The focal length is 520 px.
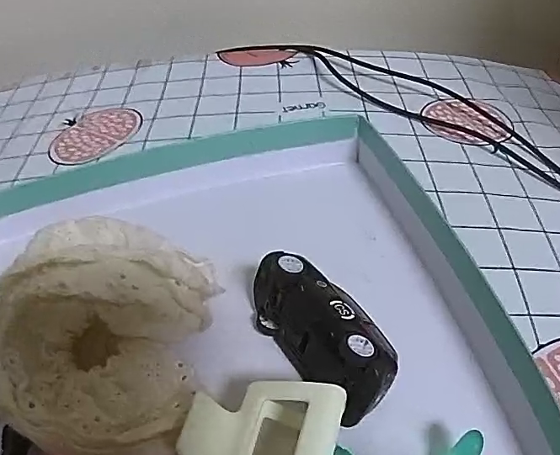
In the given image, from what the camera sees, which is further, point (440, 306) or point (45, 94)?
point (45, 94)

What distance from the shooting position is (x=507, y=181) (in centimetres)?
29.8

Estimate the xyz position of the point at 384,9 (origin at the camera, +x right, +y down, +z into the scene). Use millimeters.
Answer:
(97, -206, 447)

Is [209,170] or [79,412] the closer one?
[79,412]

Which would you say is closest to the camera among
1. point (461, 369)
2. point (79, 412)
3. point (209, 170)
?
point (79, 412)

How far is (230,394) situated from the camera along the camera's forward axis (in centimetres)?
19.4

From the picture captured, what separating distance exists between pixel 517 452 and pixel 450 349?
0.053 m

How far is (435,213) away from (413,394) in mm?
82

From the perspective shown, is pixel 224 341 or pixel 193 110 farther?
pixel 193 110

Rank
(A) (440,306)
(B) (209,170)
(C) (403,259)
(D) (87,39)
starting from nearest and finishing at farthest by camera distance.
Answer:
(A) (440,306) < (C) (403,259) < (B) (209,170) < (D) (87,39)

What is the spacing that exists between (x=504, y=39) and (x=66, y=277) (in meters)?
0.462

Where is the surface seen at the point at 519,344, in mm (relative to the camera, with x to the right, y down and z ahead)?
(90, 40, 176)

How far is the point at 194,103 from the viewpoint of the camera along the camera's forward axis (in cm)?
37.2

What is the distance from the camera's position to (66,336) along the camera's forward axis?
0.165m

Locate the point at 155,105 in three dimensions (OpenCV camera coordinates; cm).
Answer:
(-9.0, -9.4, 37.3)

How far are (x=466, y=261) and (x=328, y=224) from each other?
7.9 cm

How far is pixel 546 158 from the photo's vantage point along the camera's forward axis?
1.019 ft

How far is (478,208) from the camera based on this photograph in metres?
0.279

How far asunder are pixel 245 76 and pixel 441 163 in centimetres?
17.3

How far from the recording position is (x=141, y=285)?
6.52 inches

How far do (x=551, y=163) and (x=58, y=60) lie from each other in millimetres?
437

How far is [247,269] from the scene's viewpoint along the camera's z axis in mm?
243

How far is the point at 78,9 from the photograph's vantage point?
0.437 m
